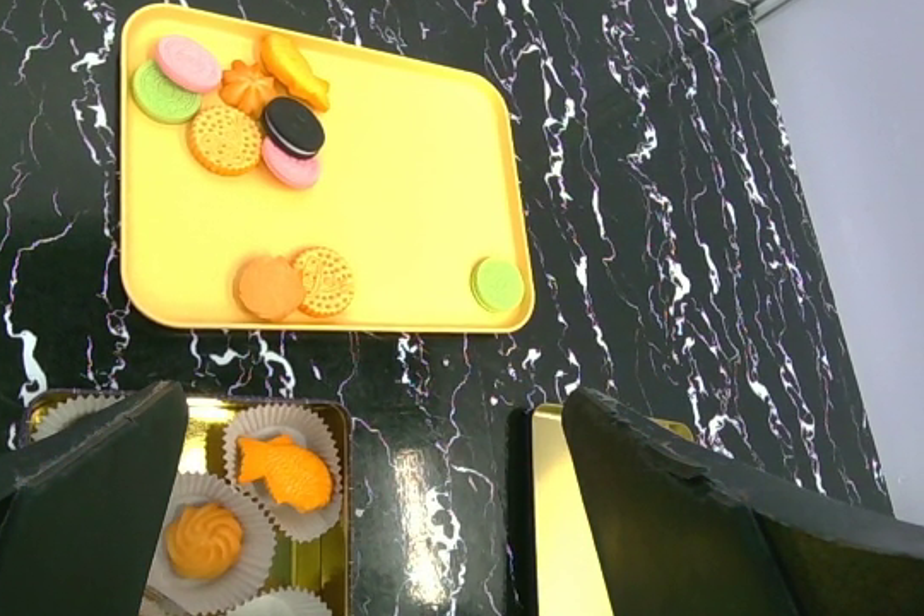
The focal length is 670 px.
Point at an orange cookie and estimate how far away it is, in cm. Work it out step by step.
Location: (223, 136)
Edge pixels: (187, 141), (260, 141)
Apparent size = 260 - 187 = 73 px
Actual size ~ 4.8 cm
Depth = focal length * actual size / apparent size = 670 * 4.8 / 73 = 44.1 cm
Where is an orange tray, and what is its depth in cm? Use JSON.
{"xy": [413, 199], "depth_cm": 51.0}
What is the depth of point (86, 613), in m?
0.102
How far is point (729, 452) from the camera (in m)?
0.613
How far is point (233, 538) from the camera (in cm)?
37.0
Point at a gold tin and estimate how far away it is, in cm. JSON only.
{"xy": [315, 567], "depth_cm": 38.4}
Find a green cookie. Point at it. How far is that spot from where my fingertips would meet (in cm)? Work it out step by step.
Where the fingertips would meet: pixel (375, 404), depth ~ 14.9 cm
Green cookie: pixel (170, 105), depth ~ 42.8 cm
Forward = object depth - fingertip depth = 42.8 - 14.9 = 27.9 cm
Right of the fingertips ~ -13.6 cm
Down from the fingertips ~ -15.6 cm
Distance = sqrt(forward**2 + right**2 + down**2) = sqrt(27.9**2 + (-13.6)**2 + (-15.6)**2) = 34.7 cm
